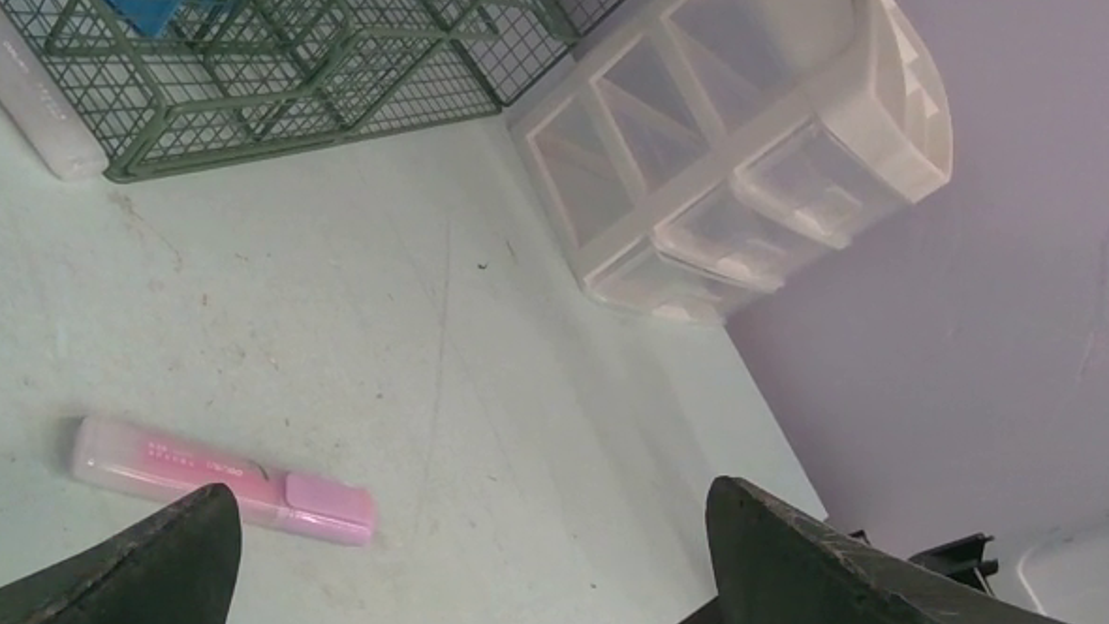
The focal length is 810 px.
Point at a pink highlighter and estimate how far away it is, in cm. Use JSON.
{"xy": [134, 461], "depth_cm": 27.1}
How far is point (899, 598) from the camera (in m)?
0.089
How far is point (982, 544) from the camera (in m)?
0.462
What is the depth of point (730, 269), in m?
0.650
